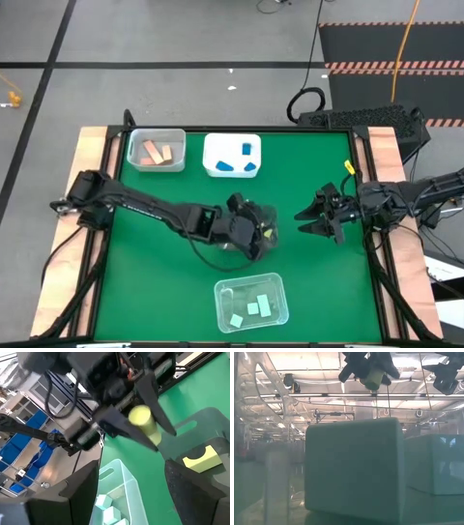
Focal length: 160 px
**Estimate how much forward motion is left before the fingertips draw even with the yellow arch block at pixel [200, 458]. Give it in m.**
I'd say 0.168 metres.

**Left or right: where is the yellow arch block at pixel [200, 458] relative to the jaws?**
Should be right.

